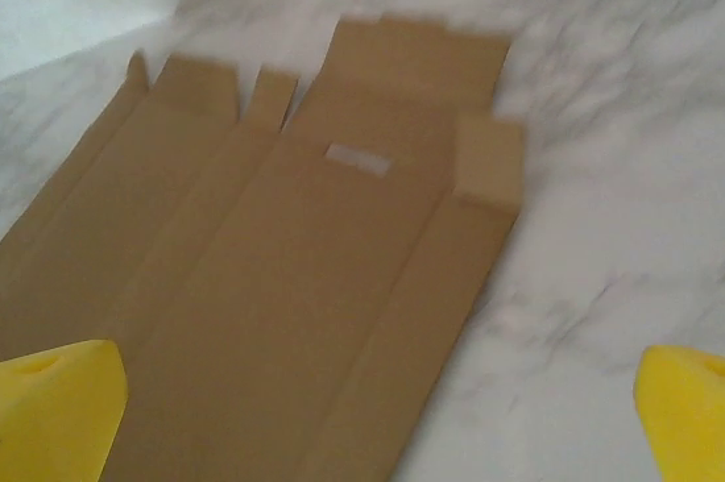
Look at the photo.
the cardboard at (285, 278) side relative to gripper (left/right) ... left
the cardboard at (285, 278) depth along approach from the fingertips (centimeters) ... 20.7
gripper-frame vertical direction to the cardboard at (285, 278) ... down
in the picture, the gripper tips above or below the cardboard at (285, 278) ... below
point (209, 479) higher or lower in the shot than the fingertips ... lower
